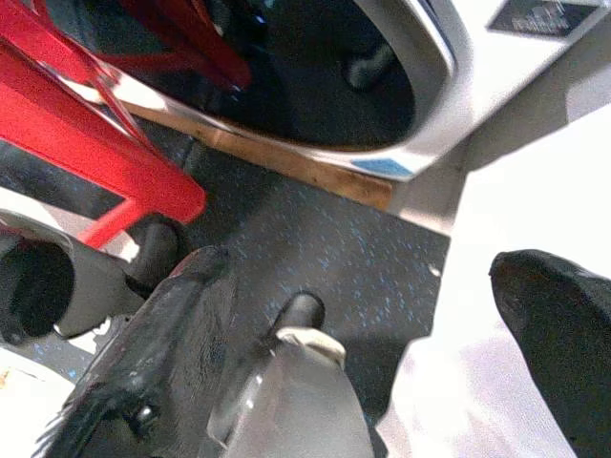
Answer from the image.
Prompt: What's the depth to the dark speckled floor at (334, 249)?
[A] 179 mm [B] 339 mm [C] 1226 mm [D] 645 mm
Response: D

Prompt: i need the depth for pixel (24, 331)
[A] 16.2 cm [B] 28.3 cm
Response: B

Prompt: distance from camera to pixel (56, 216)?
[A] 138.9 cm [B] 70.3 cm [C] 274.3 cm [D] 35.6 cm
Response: B

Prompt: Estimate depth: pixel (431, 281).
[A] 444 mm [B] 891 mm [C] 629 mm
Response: C

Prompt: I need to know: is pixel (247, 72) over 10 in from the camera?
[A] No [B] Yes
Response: B

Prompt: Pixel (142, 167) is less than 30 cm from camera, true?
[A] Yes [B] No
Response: B

